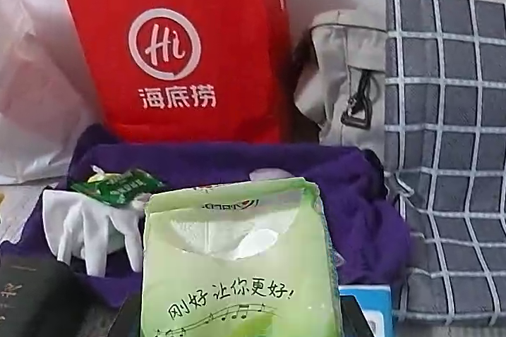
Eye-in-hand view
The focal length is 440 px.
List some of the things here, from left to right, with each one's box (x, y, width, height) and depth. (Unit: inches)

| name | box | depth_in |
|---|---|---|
| white glove | [42, 189, 101, 87] | 15.3 |
| green snack packet | [71, 168, 93, 39] | 16.5 |
| beige backpack | [295, 10, 91, 149] | 18.2 |

